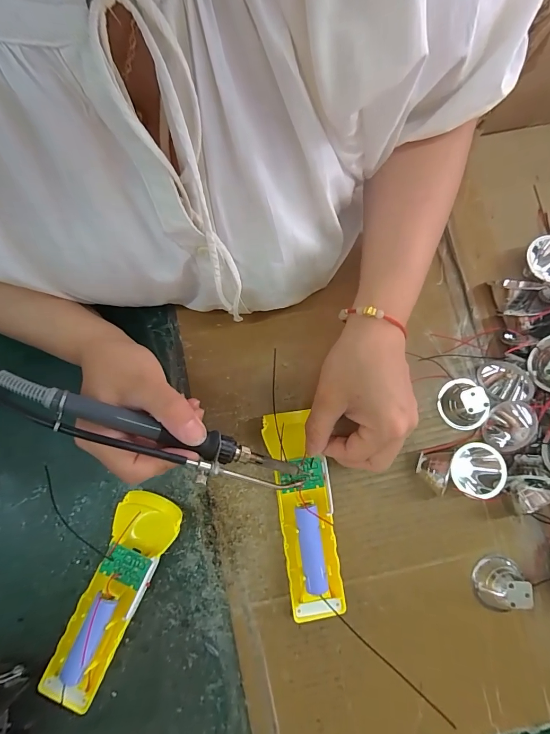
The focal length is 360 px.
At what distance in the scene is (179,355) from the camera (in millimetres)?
332

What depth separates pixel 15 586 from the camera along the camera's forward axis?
0.283 metres

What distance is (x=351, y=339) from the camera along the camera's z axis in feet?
0.817

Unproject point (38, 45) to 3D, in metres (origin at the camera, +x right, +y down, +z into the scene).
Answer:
(-0.097, -0.131, 0.154)

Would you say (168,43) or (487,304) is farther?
(487,304)

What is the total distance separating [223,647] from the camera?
281mm

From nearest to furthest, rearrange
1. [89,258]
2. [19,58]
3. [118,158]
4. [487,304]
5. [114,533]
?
1. [19,58]
2. [118,158]
3. [89,258]
4. [114,533]
5. [487,304]

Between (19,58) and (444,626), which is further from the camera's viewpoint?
(444,626)

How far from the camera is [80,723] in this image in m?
0.258

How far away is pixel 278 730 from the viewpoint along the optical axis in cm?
26.1

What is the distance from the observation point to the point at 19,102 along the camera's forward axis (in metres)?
0.167

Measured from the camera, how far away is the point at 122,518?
0.922 ft

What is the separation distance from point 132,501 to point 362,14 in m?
0.320

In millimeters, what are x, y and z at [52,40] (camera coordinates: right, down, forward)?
(-91, -133, 153)

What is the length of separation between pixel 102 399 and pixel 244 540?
163 millimetres

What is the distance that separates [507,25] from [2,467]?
1.528 ft

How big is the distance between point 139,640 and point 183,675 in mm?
44

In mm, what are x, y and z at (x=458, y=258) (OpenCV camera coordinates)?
(167, -98, 333)

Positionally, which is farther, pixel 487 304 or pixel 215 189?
pixel 487 304

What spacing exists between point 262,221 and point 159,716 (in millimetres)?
369

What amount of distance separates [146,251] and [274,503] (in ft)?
0.716

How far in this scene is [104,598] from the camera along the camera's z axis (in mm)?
259

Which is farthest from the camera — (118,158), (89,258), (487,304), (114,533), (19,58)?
(487,304)
